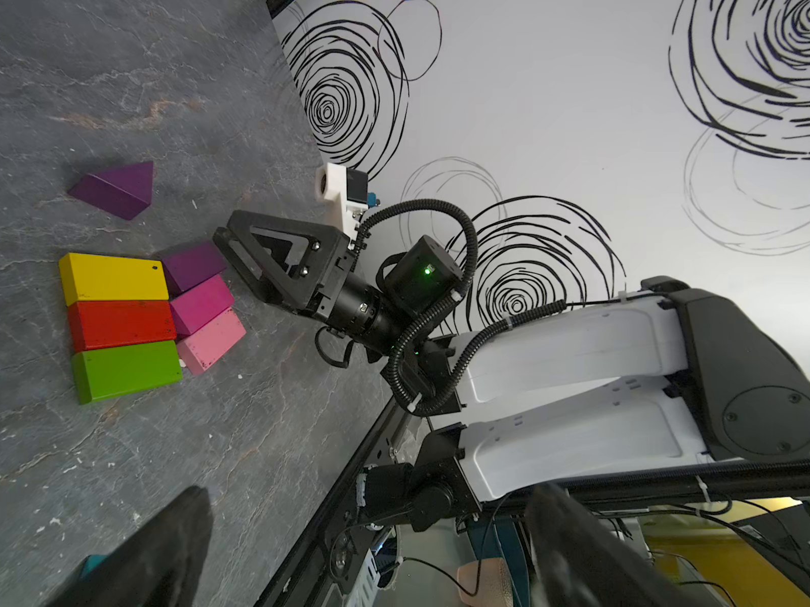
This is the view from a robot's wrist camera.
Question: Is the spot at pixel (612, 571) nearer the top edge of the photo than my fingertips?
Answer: no

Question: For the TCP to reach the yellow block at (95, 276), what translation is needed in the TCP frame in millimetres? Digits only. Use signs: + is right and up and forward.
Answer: [-180, +3, +147]

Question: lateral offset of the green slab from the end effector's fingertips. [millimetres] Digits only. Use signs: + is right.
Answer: -163

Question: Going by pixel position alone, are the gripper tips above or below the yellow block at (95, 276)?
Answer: below

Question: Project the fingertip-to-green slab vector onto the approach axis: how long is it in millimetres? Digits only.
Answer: 114

